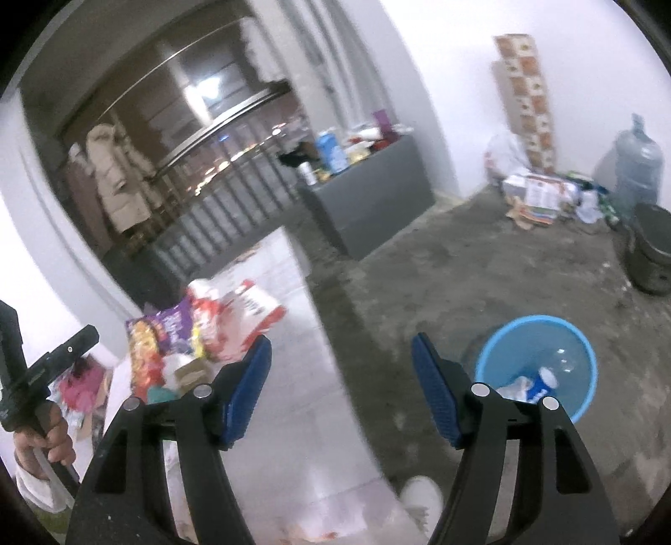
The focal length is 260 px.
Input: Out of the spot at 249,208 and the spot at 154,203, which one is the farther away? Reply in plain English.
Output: The spot at 249,208 is more distant.
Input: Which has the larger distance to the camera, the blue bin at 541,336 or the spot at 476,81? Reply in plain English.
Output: It's the spot at 476,81.
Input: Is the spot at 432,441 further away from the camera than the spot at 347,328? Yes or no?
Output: no
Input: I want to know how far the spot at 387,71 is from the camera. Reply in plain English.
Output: Somewhere near 95.9 centimetres.
